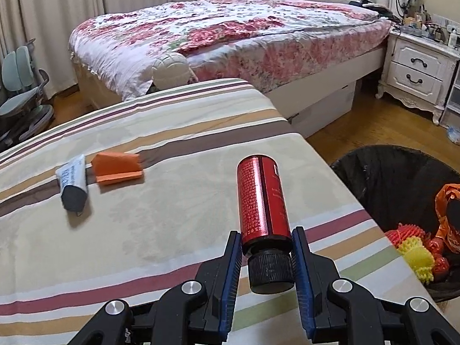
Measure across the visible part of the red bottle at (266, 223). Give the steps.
Actual size ≈ 2.2 cm
Edge pixels: (240, 227), (288, 221)
Size in the image = √((288 − 240)² + (227 − 221)²) = 48 px
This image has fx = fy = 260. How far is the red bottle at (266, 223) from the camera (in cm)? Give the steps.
Depth = focal length × actual size / size in the image = 260 × 2.2 / 48 = 11.9 cm
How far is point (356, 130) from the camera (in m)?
1.433
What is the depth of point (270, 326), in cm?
13.5
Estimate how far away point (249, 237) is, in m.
0.108
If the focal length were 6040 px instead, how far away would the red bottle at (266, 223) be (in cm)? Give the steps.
Depth = focal length × actual size / size in the image = 6040 × 2.2 / 48 = 276.8 cm
